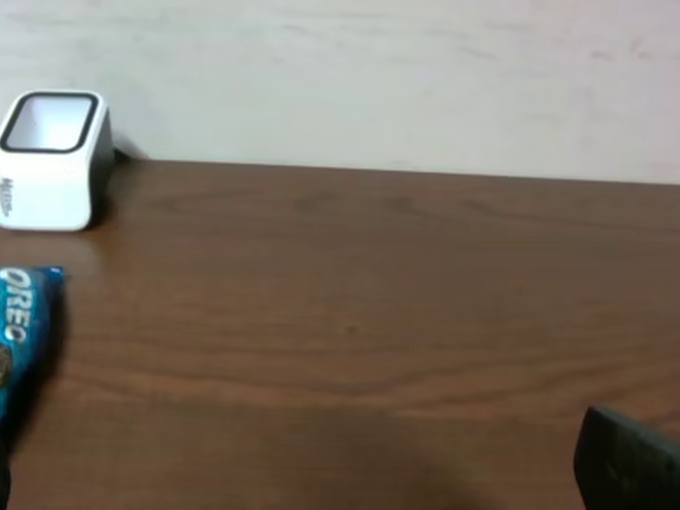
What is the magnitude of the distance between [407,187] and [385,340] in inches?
9.63

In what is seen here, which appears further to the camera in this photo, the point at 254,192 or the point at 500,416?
the point at 254,192

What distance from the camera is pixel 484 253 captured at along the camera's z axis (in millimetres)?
480

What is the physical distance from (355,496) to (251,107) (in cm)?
41.0

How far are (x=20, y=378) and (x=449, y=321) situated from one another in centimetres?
27.0

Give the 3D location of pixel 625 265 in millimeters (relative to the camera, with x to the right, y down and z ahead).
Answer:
(229, 9, 483)

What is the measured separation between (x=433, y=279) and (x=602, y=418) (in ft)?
1.140

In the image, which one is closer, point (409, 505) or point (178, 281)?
point (409, 505)

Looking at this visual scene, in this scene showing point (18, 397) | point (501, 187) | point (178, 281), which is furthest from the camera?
point (501, 187)

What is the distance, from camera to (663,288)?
45.9 centimetres

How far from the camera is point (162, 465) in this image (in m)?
0.274

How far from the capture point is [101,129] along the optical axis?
0.467 metres

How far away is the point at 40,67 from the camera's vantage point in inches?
21.06

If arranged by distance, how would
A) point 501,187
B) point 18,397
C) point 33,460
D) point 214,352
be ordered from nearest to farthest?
1. point 33,460
2. point 18,397
3. point 214,352
4. point 501,187

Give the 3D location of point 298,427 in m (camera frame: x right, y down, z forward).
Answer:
(-0.023, 0.093, 0.304)

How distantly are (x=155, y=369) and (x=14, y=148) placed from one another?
24.3 centimetres

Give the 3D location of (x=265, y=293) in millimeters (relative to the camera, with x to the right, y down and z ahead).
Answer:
(-55, 28, 405)

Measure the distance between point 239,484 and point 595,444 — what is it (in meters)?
0.213

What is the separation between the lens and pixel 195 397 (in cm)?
31.4

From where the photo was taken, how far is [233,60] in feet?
1.777

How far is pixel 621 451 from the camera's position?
0.088 meters

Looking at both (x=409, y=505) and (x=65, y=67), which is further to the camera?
(x=65, y=67)

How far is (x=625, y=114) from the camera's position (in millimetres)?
590
